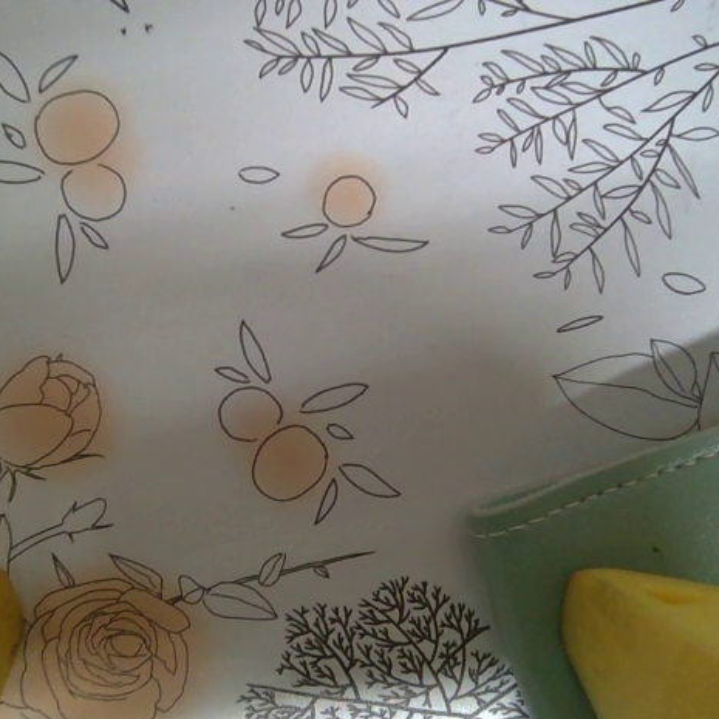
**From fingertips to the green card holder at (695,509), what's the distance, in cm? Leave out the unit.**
5.9

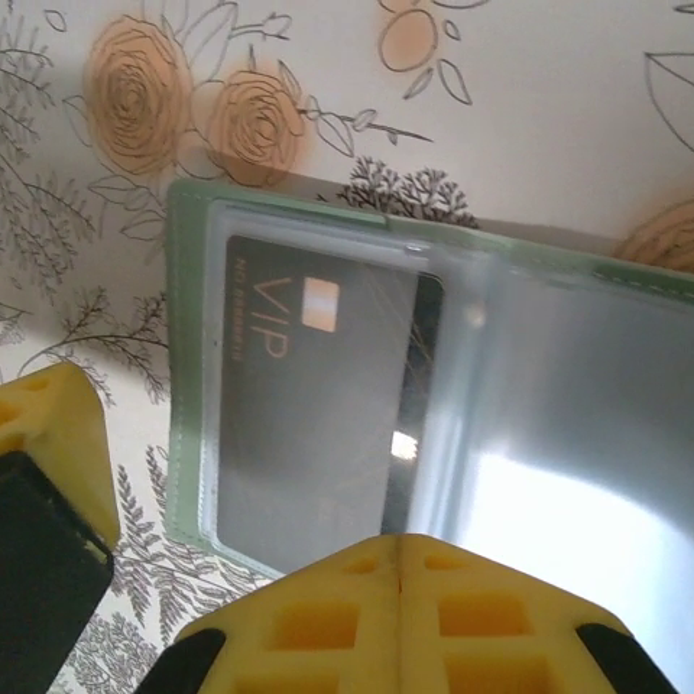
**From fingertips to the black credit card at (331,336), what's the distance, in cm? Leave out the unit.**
5.9

